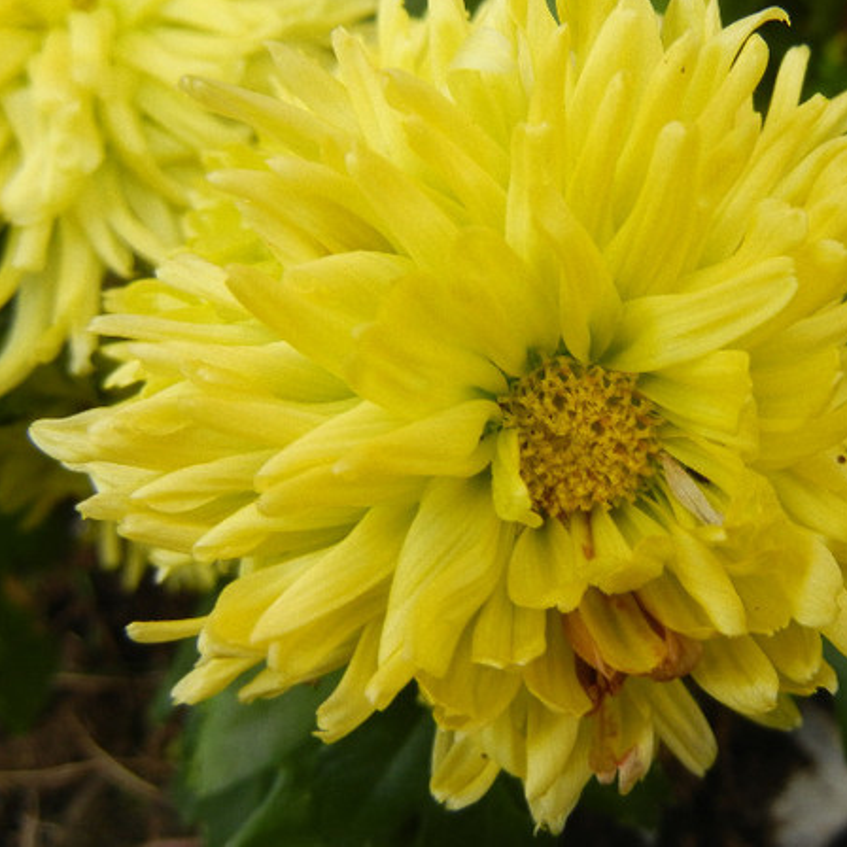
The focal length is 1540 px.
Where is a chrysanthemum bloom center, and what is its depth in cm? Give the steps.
Position in the image: (581, 435)
Endpoints: (545, 362), (615, 503)
Apparent size = √((615 − 545)² + (503 − 362)²) = 157 px
Physical size ≈ 1.7 cm
Distance from the camera = focal length × physical size ÷ apparent size = 1540 × 1.7 ÷ 157 = 16.7 cm
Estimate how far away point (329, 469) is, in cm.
15.1
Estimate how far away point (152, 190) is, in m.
0.212
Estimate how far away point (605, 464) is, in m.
0.164
